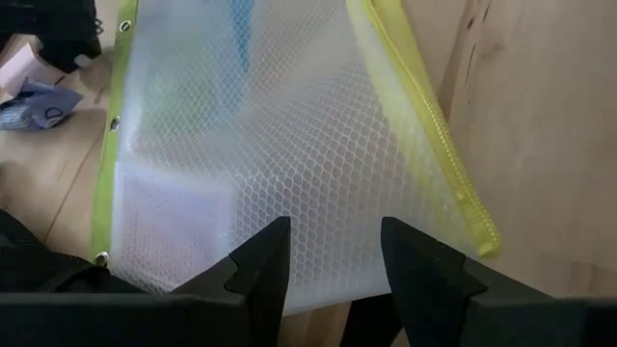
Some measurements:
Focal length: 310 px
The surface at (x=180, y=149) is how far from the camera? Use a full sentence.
Seen from the camera, the surface at (x=180, y=149) lies at a depth of 21.2 cm.
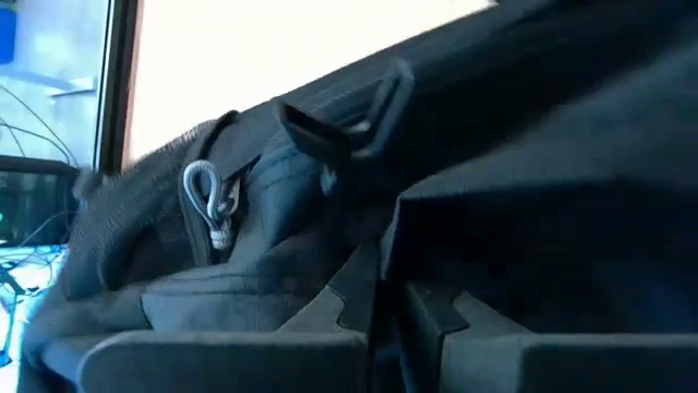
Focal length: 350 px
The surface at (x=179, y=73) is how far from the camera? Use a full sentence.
Seen from the camera, the surface at (x=179, y=73) lies at a depth of 31.3 cm.
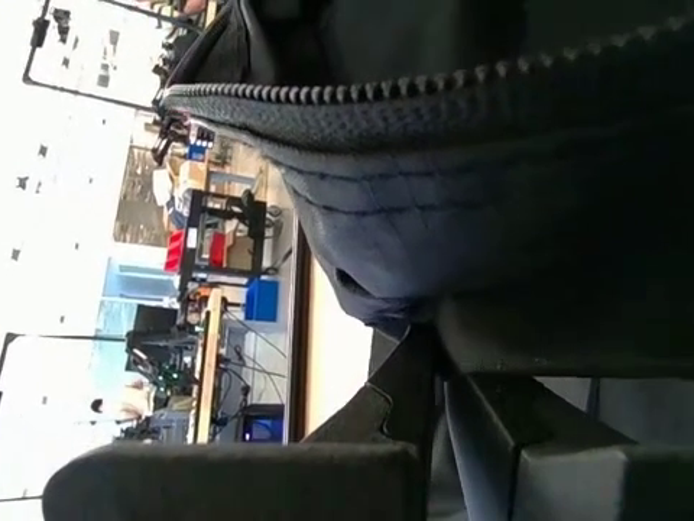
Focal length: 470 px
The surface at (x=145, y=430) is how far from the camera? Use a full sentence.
Seen from the camera, the surface at (x=145, y=430) lies at a depth of 291.2 cm.
